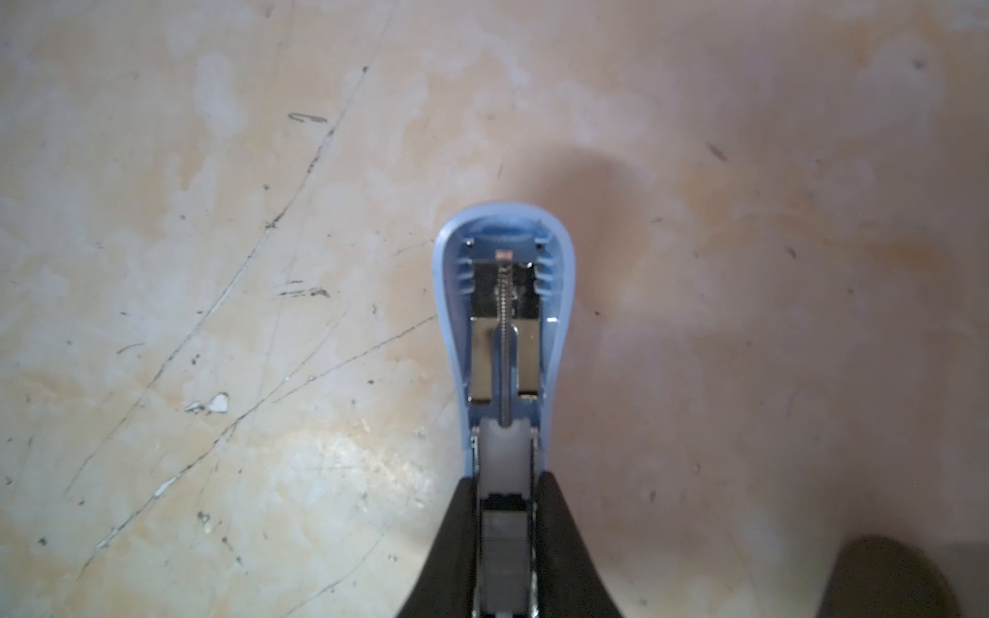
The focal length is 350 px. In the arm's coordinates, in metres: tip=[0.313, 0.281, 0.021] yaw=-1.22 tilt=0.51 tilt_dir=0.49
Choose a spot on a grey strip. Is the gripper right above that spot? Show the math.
Grey strip: at (502, 556)
Spot straight below the gripper: (497, 500)
Offset right in the image ≈ 0.002 m
Offset up in the image ≈ -0.004 m
Image right, in the arm's axes = (cos(yaw), sin(yaw)) = (cos(-1.22), sin(-1.22)) = (0.344, -0.939)
Image up, in the arm's axes = (-sin(yaw), cos(yaw)) = (0.939, 0.344)
Move = offset right * image right + offset up * image up = 0.002 * (0.344, -0.939) + (-0.004) * (0.939, 0.344) = (-0.003, -0.003) m
Goal = tip + move = (0.313, 0.281) + (-0.003, -0.003) = (0.310, 0.278) m
Distance to move = sqrt((-0.003)^2 + (-0.003)^2) = 0.004 m
Lined up (within 0.02 m)? 0.004 < 0.02, so yes
